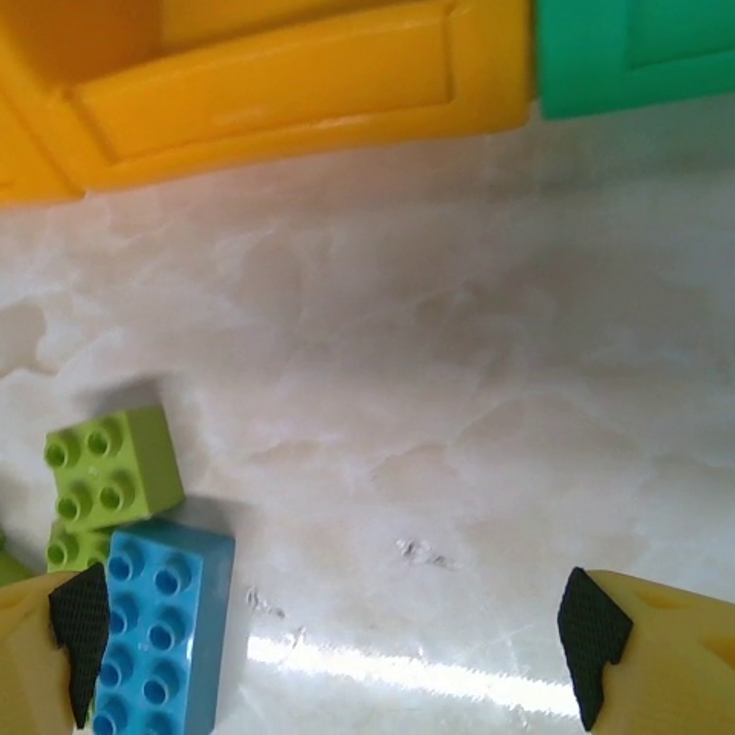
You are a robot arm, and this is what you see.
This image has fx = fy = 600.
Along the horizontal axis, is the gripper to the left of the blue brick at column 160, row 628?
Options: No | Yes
No
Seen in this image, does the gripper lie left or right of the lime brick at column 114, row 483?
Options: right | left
right
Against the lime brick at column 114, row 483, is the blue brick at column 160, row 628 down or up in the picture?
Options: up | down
down
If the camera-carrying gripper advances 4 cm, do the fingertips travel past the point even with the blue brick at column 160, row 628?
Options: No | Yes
No
